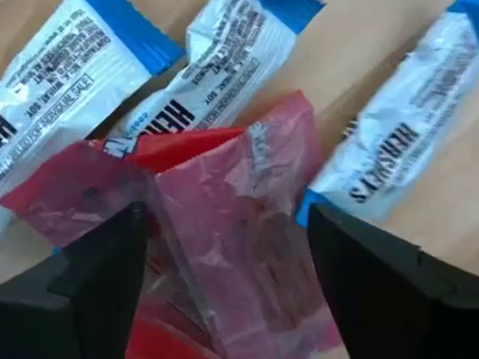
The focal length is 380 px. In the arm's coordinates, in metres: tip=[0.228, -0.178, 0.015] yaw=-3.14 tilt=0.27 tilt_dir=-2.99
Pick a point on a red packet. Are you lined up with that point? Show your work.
Red packet: pixel (226, 213)
Spot straight below the gripper: (229, 218)
Offset right in the picture ≈ -0.003 m
Offset up in the picture ≈ 0.004 m
Picture right, in the arm's axes = (cos(yaw), sin(yaw)) = (cos(-3.14), sin(-3.14)) = (-1.000, -0.002)
Picture up, in the arm's axes = (-sin(yaw), cos(yaw)) = (0.002, -1.000)
Move = offset right · picture right + offset up · picture up = -0.003 · (-1.000, -0.002) + 0.004 · (0.002, -1.000) = (0.003, -0.004) m
Goal = tip + move = (0.228, -0.178) + (0.003, -0.004) = (0.231, -0.182) m
Distance to move = √(0.003² + (-0.004)²) = 0.005 m
Lined up (within 0.02 m)? 0.005 < 0.02, so yes
